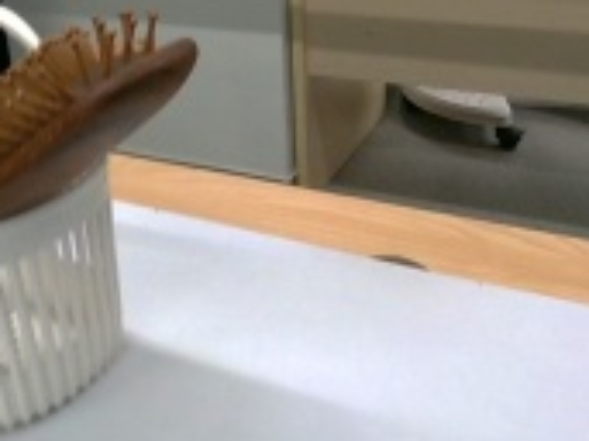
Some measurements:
Q: Give the depth of the spot at pixel x=46, y=291 relative to the camera.
A: 0.60 metres
B: 1.23 metres
C: 0.14 metres
D: 0.29 metres
A: D: 0.29 metres
Q: I'd like the distance from the camera to the spot at pixel x=235, y=12.
A: 5.30 metres
B: 1.51 metres
C: 2.83 metres
D: 9.93 metres
A: B: 1.51 metres
Q: Let me know the depth of the spot at pixel x=229, y=18.
A: 1.52 metres
B: 0.19 metres
C: 0.76 metres
D: 0.38 metres
A: A: 1.52 metres
Q: what's the real distance the spot at pixel x=235, y=12 to the spot at pixel x=470, y=87
A: 0.49 metres
B: 0.74 metres
A: A: 0.49 metres
Q: The spot at pixel x=518, y=39 is how far from the camera?
A: 1.36 metres
B: 2.49 metres
C: 0.74 metres
A: A: 1.36 metres
Q: Measure how much further back the spot at pixel x=428, y=160 is relative to the spot at pixel x=470, y=87.
A: 0.16 metres
B: 0.10 metres
C: 0.44 metres
D: 0.26 metres
A: C: 0.44 metres
Q: please estimate depth for the spot at pixel x=566, y=191
A: 1.72 metres
B: 0.25 metres
C: 0.47 metres
D: 0.90 metres
A: A: 1.72 metres
